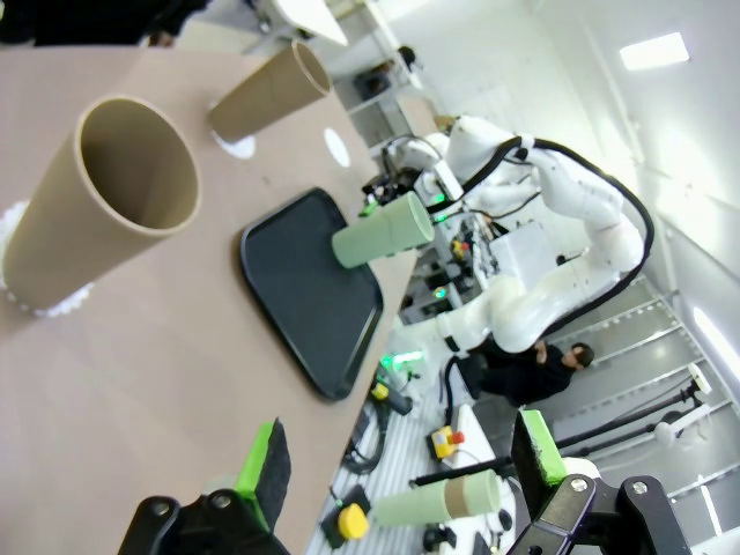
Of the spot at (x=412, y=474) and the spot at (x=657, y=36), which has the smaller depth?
The spot at (x=412, y=474)

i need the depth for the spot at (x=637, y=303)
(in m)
4.09 m

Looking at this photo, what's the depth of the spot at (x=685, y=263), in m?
3.46 m

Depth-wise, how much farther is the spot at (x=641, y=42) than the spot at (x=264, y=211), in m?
2.01 m

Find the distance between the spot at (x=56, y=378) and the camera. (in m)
0.24 m

